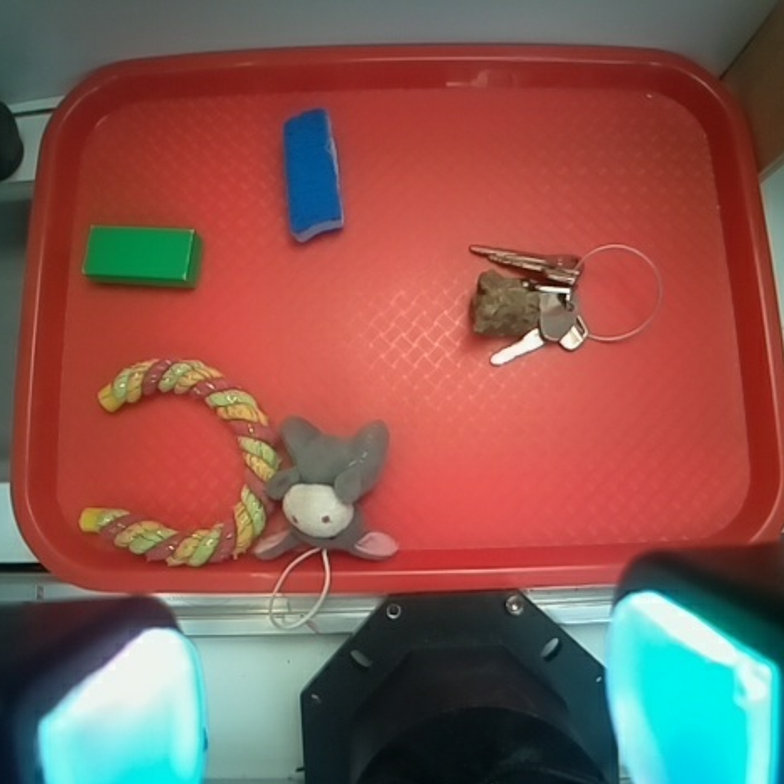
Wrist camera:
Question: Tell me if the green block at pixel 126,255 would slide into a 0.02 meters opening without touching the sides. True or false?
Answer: False.

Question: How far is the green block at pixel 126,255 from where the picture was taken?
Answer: That's 29 centimeters.

